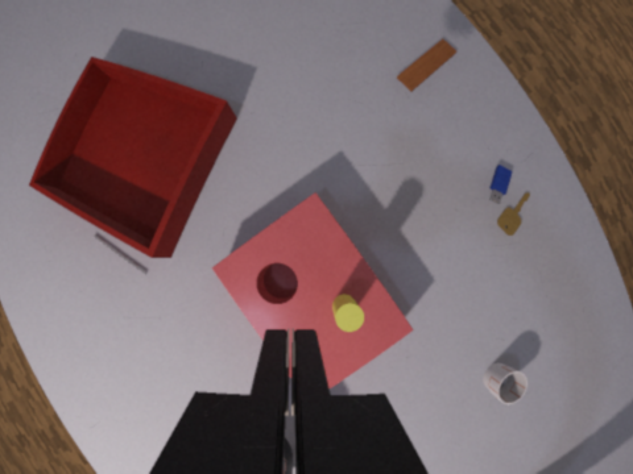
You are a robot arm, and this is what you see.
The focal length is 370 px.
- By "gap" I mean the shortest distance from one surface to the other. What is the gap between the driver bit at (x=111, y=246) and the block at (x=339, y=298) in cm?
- About 9 cm
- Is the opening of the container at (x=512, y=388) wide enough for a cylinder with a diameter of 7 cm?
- No
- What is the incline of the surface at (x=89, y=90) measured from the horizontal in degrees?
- About 90°
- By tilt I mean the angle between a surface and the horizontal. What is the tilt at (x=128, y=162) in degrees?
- About 0°
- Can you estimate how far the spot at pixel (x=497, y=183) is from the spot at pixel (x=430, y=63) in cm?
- About 15 cm
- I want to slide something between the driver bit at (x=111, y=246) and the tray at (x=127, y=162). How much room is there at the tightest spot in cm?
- About 2 cm
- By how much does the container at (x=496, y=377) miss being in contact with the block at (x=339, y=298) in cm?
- About 11 cm
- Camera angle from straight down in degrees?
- About 3°
